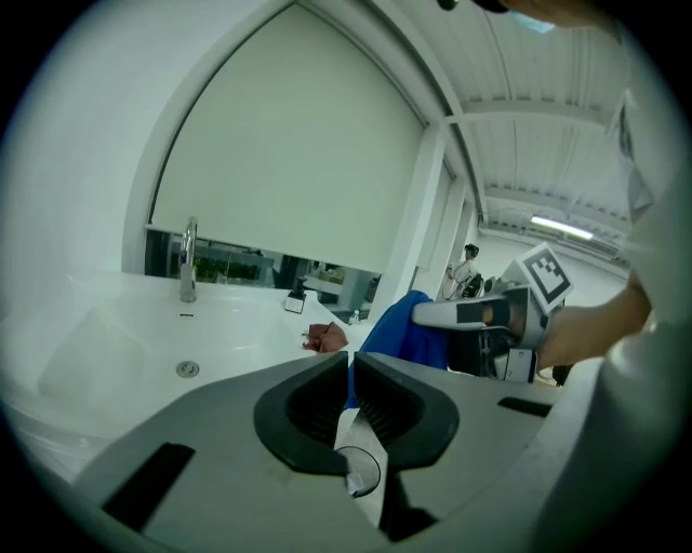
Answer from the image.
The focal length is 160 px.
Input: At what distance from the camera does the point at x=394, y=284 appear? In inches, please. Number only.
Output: 48.4
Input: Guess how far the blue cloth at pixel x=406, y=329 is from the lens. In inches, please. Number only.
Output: 6.8
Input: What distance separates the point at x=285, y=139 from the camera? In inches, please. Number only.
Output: 23.3
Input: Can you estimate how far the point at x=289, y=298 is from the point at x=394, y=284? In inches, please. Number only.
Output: 34.2
